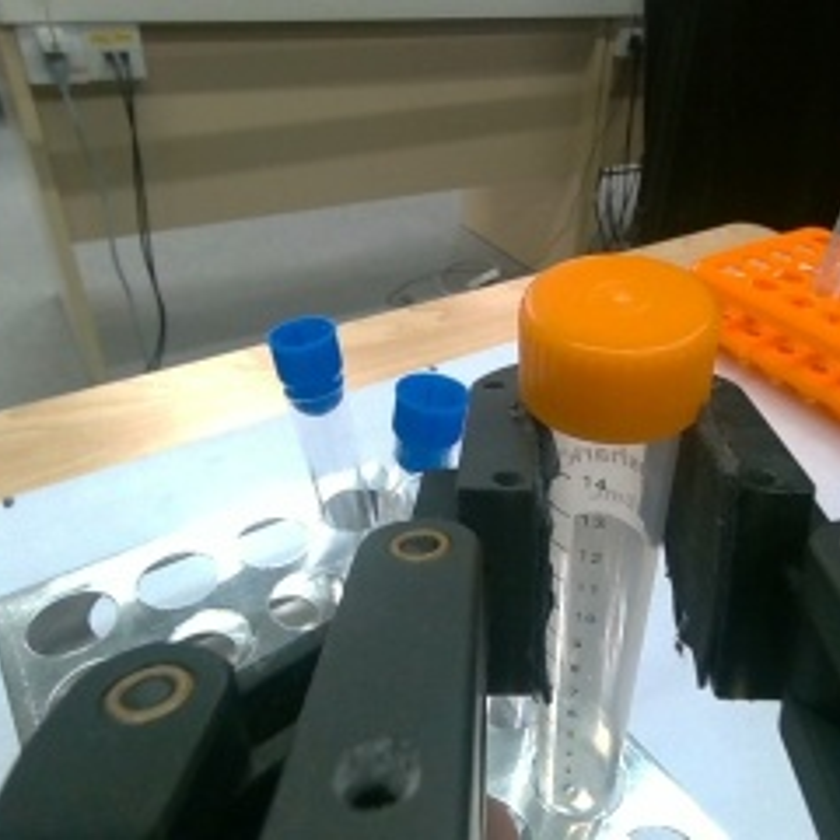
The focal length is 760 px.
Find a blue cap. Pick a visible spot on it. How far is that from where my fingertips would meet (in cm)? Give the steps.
Where the fingertips would meet: pixel (590, 463), depth ≈ 11.2 cm
Blue cap: pixel (302, 341), depth ≈ 17.2 cm
Forward = object depth - fingertip depth = 17.2 - 11.2 = 6.0 cm
Right of the fingertips ≈ -5.9 cm
Down from the fingertips ≈ -2.4 cm
Total distance = sqrt(forward^2 + right^2 + down^2) = sqrt(6.0^2 + (-5.9)^2 + (-2.4)^2) = 8.8 cm
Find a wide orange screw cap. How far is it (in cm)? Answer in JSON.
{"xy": [621, 362], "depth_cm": 8.5}
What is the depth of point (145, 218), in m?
1.384
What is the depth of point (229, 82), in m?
1.337
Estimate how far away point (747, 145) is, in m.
1.383
